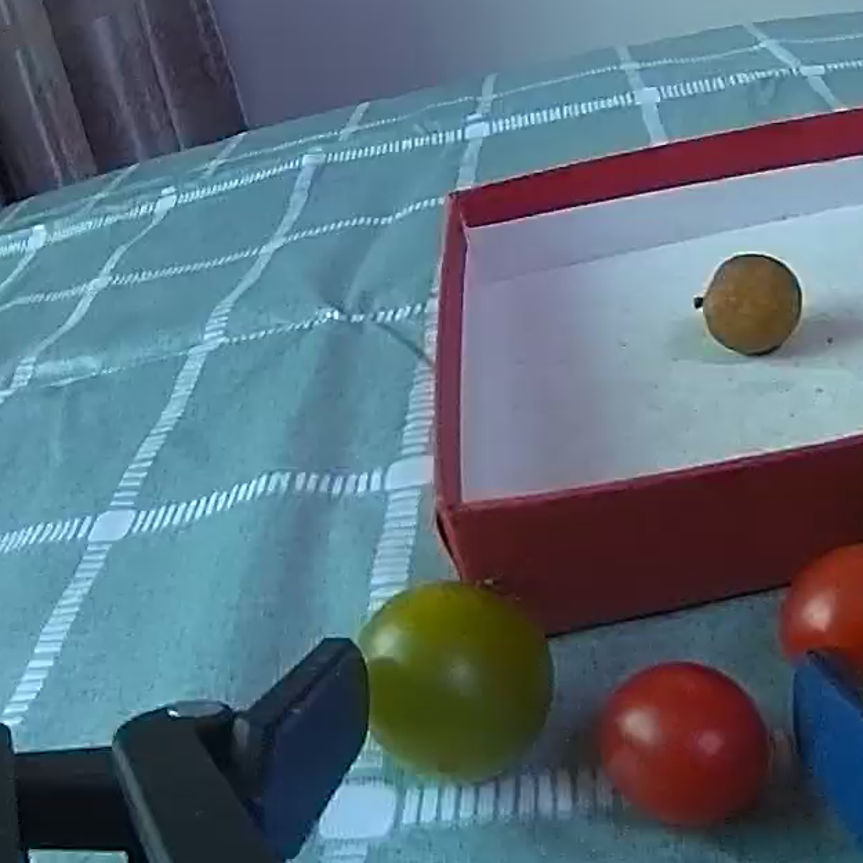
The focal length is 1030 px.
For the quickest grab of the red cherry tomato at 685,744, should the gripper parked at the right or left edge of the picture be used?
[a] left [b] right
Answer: b
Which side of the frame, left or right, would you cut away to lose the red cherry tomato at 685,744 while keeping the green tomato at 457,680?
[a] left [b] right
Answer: b
